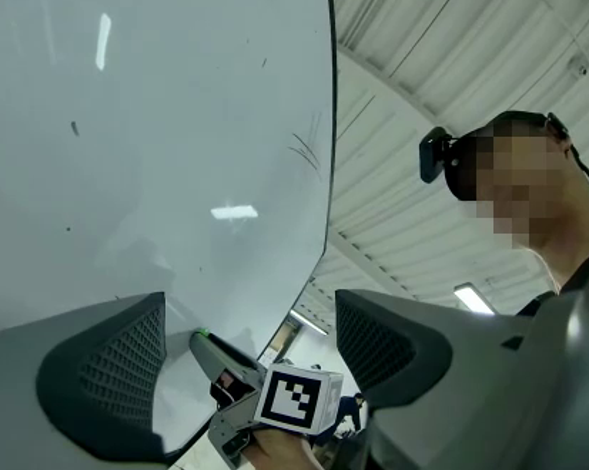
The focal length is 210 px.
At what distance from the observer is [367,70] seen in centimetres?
109.6

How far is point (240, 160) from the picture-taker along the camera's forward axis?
0.742 ft

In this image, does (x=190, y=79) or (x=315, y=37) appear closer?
(x=190, y=79)

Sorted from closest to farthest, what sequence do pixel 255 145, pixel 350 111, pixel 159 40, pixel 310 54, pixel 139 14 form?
1. pixel 139 14
2. pixel 159 40
3. pixel 255 145
4. pixel 310 54
5. pixel 350 111

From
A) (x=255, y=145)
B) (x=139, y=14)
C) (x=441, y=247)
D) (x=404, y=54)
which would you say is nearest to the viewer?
(x=139, y=14)

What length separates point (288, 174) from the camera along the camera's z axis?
352 millimetres

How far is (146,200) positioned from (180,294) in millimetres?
124

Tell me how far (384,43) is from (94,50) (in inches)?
64.37

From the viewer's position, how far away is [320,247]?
0.816 metres

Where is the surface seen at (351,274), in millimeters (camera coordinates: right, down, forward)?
(801, 559, 3094)

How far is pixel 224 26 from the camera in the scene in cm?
12.7

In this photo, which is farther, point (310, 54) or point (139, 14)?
point (310, 54)

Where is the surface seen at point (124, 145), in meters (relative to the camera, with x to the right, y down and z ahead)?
(-0.114, -0.056, 0.108)

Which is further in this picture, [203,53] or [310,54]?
[310,54]

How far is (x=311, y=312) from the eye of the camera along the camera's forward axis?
5261mm

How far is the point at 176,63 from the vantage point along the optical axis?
4.34 inches

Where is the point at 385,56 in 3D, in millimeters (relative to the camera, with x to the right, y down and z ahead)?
(659, -1127, 1088)

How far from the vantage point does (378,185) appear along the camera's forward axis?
1.924m

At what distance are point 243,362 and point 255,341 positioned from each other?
33.6 centimetres

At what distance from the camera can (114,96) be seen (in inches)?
3.41

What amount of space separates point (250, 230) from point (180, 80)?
0.218m

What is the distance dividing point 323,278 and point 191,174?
11.856ft

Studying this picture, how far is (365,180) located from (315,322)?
13.703ft
